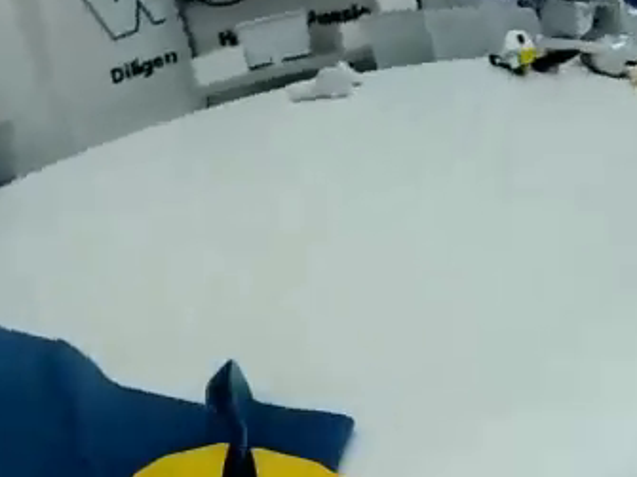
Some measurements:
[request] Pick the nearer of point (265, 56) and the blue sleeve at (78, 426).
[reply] the blue sleeve at (78, 426)
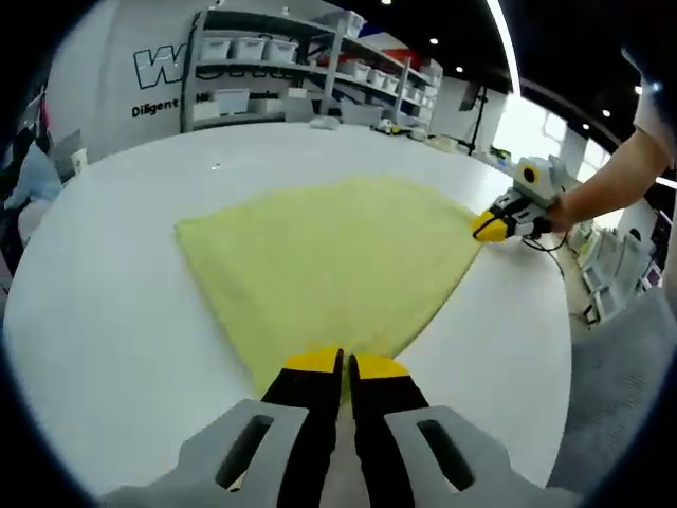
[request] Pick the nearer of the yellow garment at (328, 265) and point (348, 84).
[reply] the yellow garment at (328, 265)
